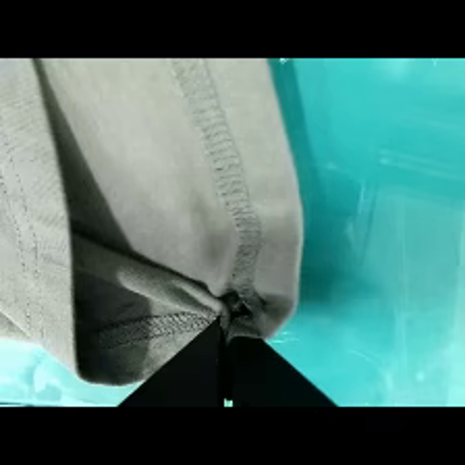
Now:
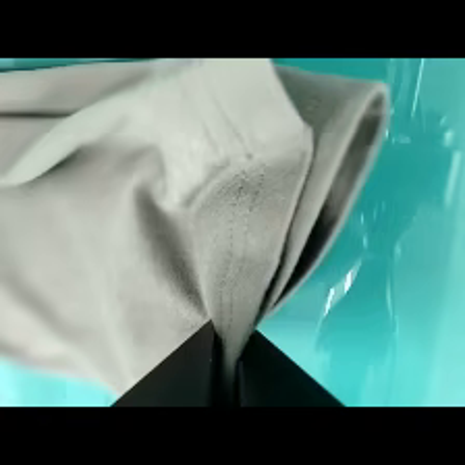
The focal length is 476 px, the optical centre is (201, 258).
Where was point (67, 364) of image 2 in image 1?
out of view
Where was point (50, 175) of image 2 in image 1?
out of view
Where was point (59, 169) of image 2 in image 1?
out of view
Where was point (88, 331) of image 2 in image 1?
out of view
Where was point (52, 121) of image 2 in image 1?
out of view
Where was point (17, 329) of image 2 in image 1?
out of view
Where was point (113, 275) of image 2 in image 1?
out of view
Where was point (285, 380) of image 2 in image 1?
on the gripper
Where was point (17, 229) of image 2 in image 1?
out of view
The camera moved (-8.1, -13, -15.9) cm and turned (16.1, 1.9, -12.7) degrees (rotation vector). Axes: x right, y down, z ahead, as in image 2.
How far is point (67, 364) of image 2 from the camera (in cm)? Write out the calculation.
Match in image 1: out of view, so can't triangulate
Depth by eye: about 24.3 cm
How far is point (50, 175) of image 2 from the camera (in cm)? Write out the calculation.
Match in image 1: out of view, so can't triangulate
Depth by eye: about 21.3 cm
